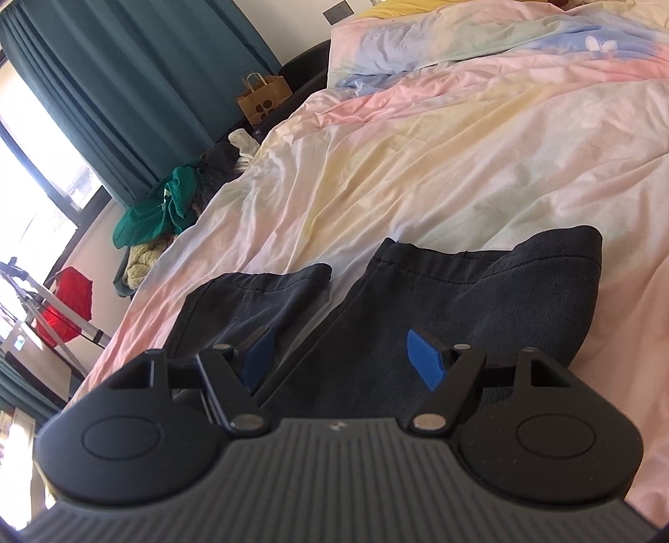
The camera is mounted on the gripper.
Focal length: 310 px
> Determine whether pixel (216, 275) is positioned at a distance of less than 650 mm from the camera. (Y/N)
Y.
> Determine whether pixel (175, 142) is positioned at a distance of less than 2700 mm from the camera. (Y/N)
Y.
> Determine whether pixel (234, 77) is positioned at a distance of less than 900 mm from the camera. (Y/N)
N.
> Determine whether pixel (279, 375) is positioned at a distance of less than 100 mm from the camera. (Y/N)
N.
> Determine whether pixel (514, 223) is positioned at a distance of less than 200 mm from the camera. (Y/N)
N.
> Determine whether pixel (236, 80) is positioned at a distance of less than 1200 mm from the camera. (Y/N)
N.
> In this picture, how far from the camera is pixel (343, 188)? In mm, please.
About 431 mm.
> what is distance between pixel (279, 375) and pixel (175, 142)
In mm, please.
About 1601 mm.
